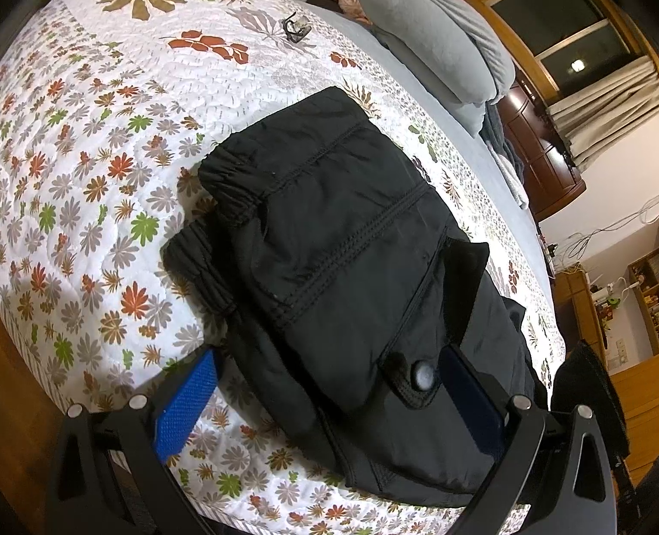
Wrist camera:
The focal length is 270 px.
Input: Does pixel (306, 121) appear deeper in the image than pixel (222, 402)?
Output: yes
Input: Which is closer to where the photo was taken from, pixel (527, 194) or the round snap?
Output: the round snap
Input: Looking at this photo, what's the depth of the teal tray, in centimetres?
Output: The camera can't see the teal tray from here.
